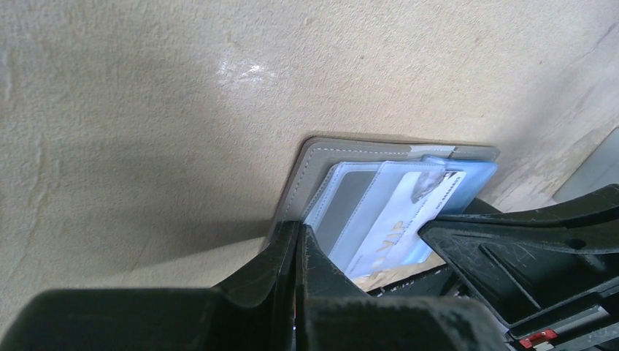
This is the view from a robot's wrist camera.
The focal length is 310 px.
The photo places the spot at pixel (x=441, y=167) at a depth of 6.7 inches.
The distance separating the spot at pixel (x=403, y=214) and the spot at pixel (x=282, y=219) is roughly 3.1 inches.
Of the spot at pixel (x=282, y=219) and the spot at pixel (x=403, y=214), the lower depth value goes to the spot at pixel (x=282, y=219).
